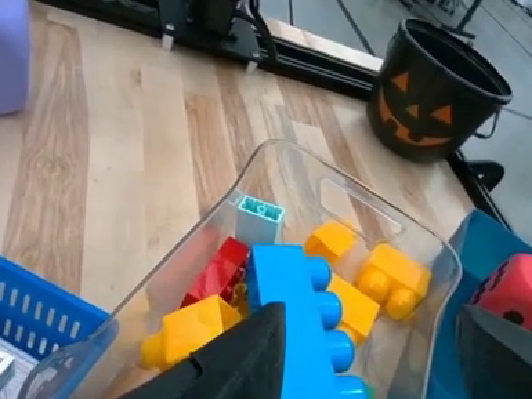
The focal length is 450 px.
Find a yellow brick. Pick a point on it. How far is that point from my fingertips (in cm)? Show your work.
Where the fingertips would meet: pixel (373, 322), depth ≈ 10.9 cm
Yellow brick: pixel (332, 240), depth ≈ 40.2 cm
Forward = object depth - fingertip depth = 40.2 - 10.9 = 29.3 cm
Right of the fingertips ≈ -0.9 cm
Down from the fingertips ≈ -2.4 cm
Distance = √(forward² + right² + down²) = √(29.3² + (-0.9)² + (-2.4)²) = 29.4 cm
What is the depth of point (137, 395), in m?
0.062
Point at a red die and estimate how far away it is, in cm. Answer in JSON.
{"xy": [528, 293], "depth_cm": 39.9}
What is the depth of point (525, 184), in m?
3.329
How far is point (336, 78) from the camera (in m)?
0.674
